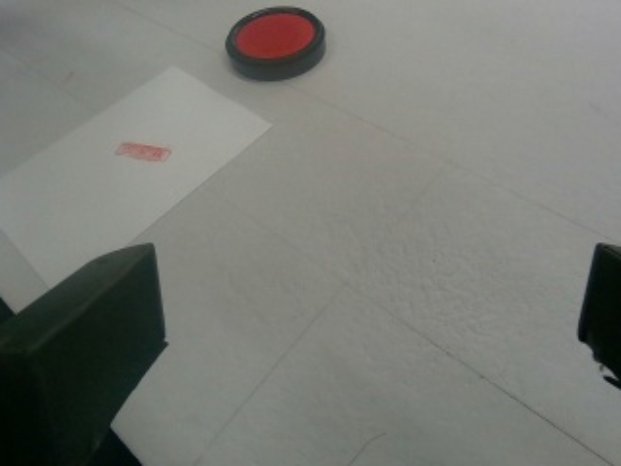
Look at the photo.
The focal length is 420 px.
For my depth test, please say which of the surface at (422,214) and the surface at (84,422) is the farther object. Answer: the surface at (422,214)
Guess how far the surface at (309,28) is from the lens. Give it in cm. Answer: About 29.1 cm from the camera.
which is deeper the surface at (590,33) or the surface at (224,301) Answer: The surface at (590,33), by depth.
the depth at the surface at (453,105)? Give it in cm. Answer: About 25.0 cm from the camera.
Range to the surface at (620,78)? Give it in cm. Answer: 24.6 cm.
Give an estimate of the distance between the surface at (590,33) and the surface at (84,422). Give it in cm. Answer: Looks like 34.6 cm.
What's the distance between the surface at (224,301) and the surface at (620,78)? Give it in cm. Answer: About 26.6 cm.
